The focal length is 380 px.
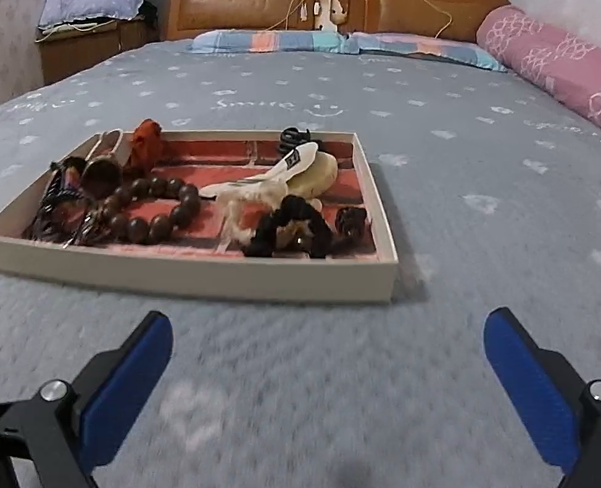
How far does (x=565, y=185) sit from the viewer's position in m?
0.386

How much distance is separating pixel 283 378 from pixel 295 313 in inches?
1.97

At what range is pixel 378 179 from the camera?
402 mm

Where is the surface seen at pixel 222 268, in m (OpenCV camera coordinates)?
(-0.048, 0.015, 0.230)

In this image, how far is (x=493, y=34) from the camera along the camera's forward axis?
4.245ft

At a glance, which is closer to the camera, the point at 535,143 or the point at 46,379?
the point at 46,379

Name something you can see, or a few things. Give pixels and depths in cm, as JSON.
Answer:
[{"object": "tray", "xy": [178, 273], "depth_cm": 23.4}, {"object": "black scrunchie", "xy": [289, 227], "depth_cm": 28.1}, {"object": "cream-white hair accessory", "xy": [289, 175], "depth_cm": 32.8}, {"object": "grey-blue bedspread", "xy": [511, 227], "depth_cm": 31.3}]

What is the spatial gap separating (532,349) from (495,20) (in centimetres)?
176.8

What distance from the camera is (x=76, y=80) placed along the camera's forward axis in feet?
3.041

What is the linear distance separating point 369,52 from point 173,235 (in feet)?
4.254

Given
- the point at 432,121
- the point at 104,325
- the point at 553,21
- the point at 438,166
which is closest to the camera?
the point at 104,325

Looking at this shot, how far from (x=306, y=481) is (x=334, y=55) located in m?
1.376

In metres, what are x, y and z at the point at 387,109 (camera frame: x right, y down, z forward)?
(0.158, -0.245, 0.655)

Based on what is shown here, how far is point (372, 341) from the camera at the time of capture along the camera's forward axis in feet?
0.721

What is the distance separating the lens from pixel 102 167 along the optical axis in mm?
334

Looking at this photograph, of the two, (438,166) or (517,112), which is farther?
(517,112)

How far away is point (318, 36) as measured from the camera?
4.341ft

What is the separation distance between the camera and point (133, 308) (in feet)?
0.774
